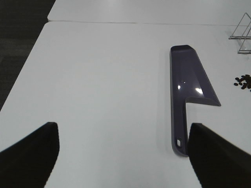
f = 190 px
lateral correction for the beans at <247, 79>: Right.
